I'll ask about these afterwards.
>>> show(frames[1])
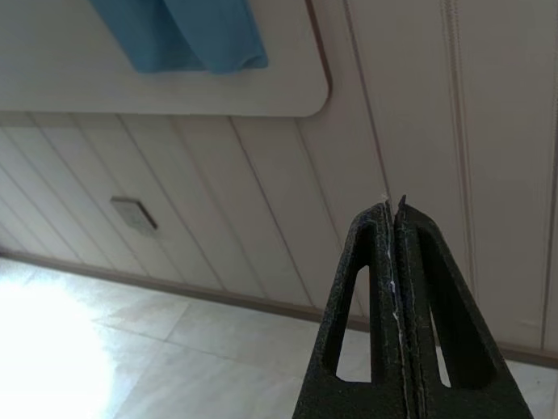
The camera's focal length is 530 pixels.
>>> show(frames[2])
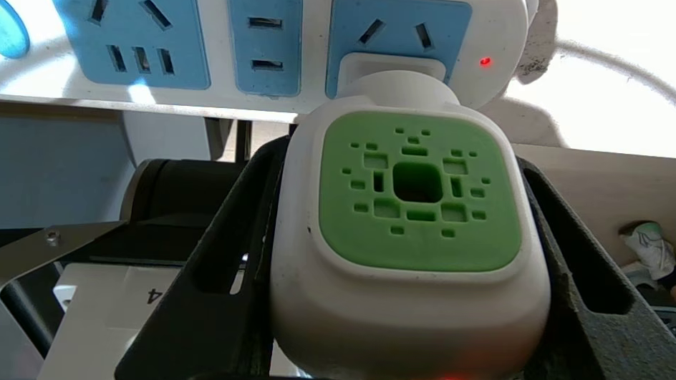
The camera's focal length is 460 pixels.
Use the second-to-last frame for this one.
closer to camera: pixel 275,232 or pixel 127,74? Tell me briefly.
Pixel 127,74, it seems.
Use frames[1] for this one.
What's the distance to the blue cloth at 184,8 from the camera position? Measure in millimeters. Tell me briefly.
It's about 621 mm away.
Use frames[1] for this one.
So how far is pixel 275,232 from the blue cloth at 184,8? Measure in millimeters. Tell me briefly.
I'd say 440 mm.
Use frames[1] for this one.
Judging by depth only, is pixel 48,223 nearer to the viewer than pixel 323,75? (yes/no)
No.
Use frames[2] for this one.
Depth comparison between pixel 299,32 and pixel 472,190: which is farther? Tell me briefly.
Pixel 299,32 is the more distant one.
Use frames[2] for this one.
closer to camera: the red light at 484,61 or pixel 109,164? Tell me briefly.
I'd say the red light at 484,61.
